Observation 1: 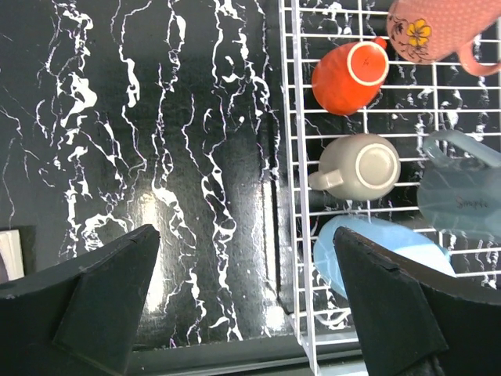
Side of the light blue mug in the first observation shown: right.
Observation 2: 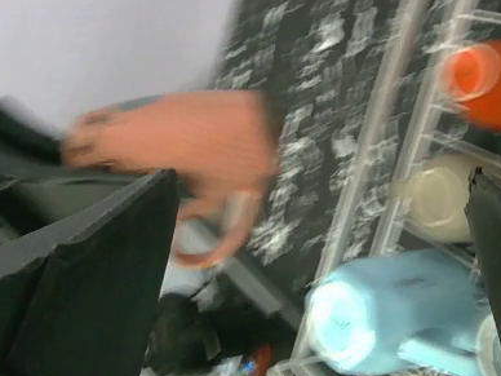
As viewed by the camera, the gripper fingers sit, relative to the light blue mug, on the left.
